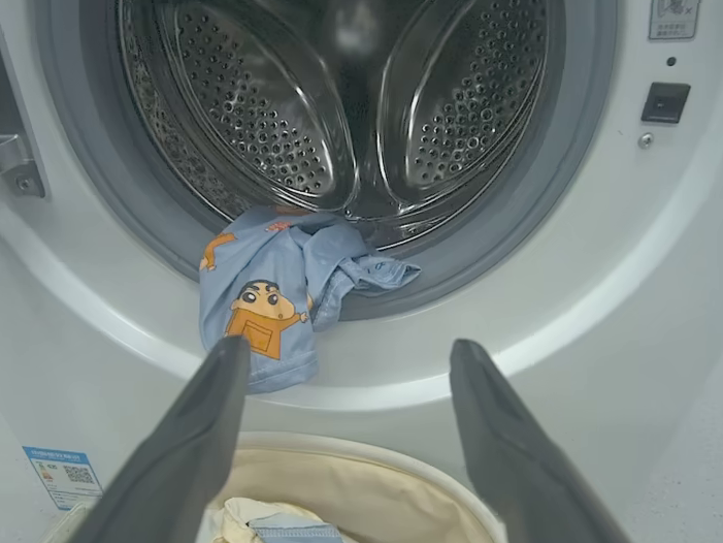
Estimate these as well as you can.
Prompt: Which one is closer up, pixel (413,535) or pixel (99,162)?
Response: Pixel (99,162)

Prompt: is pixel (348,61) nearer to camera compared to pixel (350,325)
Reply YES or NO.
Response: NO

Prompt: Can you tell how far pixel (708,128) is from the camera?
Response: 30.1 cm

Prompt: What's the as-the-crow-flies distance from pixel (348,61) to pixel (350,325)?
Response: 38.5 cm

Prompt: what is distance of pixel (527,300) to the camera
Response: 37.8 cm

